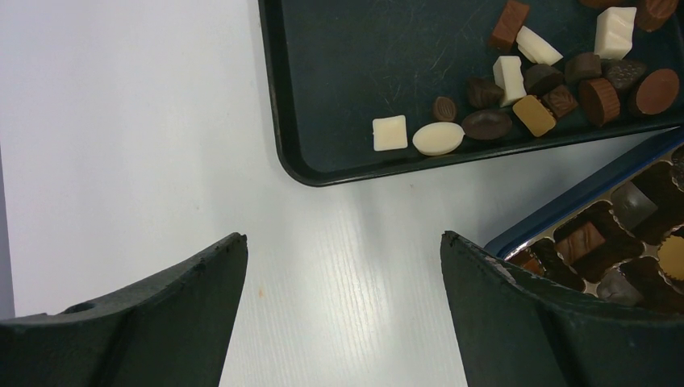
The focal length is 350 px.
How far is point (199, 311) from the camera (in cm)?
9.9
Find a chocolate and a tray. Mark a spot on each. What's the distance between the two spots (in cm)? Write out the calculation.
Chocolate: at (438, 139), depth ≈ 28.0 cm
Tray: at (347, 81), depth ≈ 31.5 cm
Offset in the image plane ≈ 9.4 cm
Depth offset = 31.5 - 28.0 = 3.5 cm
Straight-line distance = √(offset in the image plane² + depth offset²) = √(9.4² + 3.5²) = 10.0 cm
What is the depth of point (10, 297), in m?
0.378
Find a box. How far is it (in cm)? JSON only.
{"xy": [577, 199], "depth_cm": 22.9}
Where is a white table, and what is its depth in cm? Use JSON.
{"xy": [121, 161], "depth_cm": 35.7}
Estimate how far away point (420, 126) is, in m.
0.299
